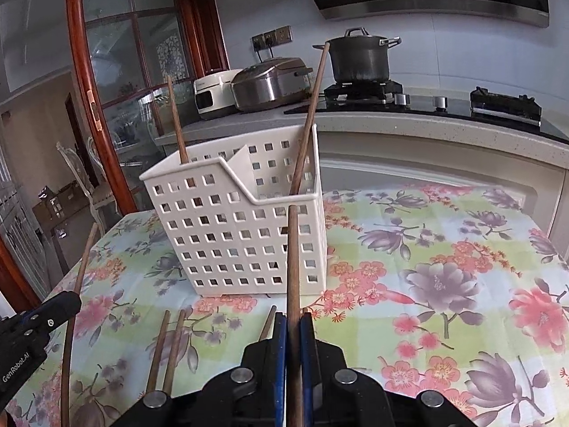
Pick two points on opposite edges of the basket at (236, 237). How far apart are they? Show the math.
Real span ≈ 16.1 cm
Edges: (227, 138), (241, 294)
Apparent span = sqrt((241 - 227)^2 + (294 - 138)^2) = 157 px
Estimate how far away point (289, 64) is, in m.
0.928
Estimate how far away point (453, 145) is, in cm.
47.5
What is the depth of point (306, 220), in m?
0.219
